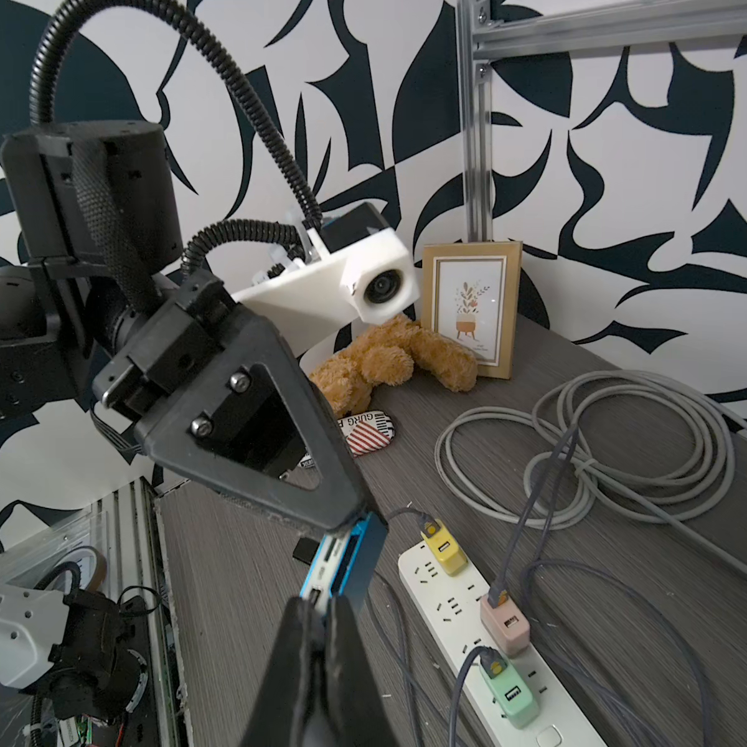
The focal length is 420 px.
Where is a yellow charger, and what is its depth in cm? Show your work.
Position in the image: (445, 548)
Opposite edges: (427, 521), (459, 570)
Size in the image = √((459 - 427)² + (570 - 521)²) = 59 px
Physical size ≈ 5.9 cm
Distance from the camera = focal length · physical size / size in the image = 420 · 5.9 / 59 = 42.0 cm
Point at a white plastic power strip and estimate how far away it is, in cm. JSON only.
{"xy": [445, 595], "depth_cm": 44.2}
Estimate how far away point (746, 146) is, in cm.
40.4
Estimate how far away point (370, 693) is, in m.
0.066
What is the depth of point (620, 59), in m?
0.463
